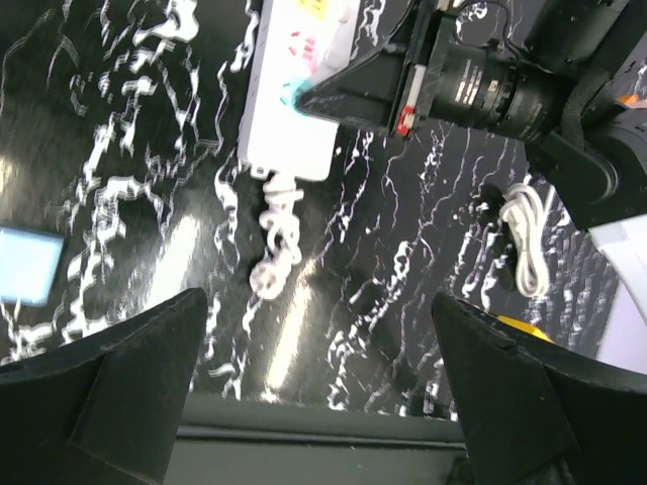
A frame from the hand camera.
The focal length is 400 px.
Of the spot at (412, 217) and the spot at (558, 36), the one farther from the camera is the spot at (412, 217).
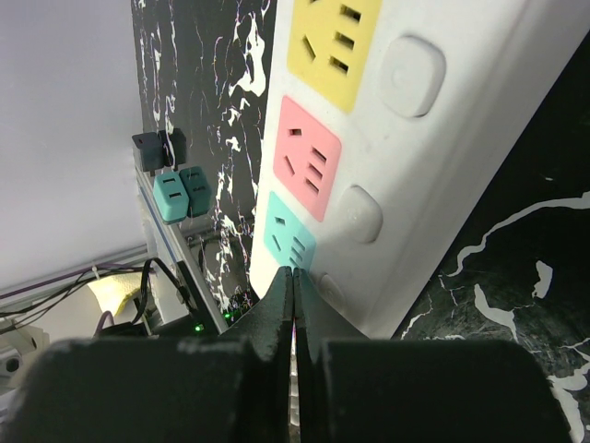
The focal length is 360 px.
Of the spot at (462, 282) and the spot at (276, 239), the one farther from the camera is the spot at (276, 239).
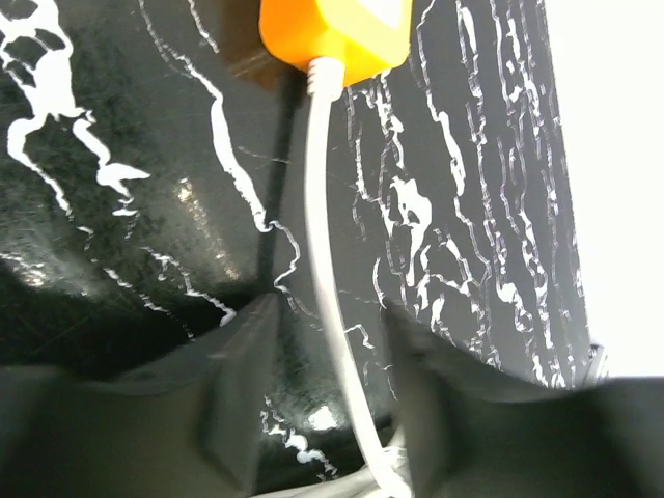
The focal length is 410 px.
Of the spot at (371, 256) and the spot at (541, 268), the one farther from the camera is the spot at (541, 268).
